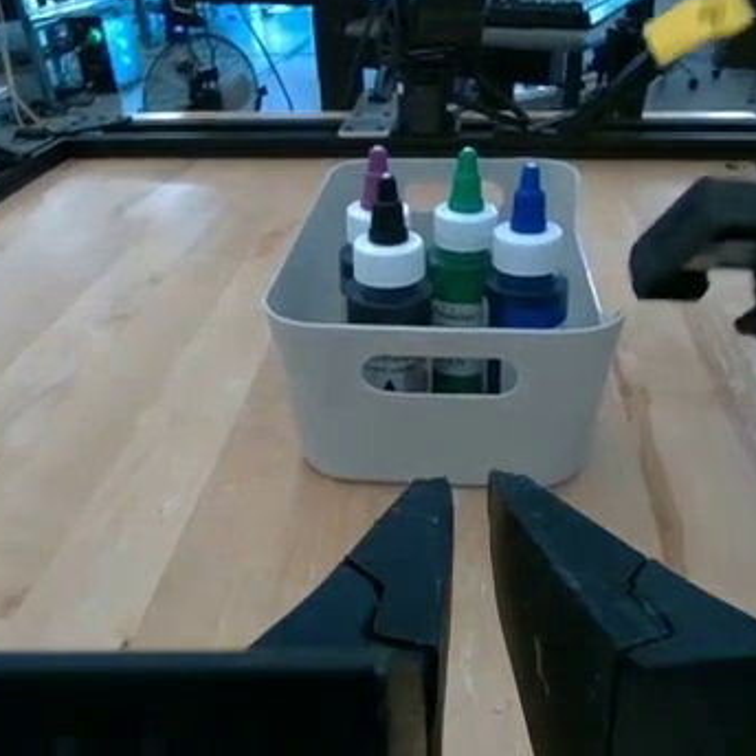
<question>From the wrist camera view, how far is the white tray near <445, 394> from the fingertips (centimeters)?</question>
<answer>The gap is 16 centimeters.</answer>
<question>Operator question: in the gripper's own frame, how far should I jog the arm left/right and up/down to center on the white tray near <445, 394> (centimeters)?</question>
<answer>Shift 1 centimeter to the right and 4 centimeters down.</answer>
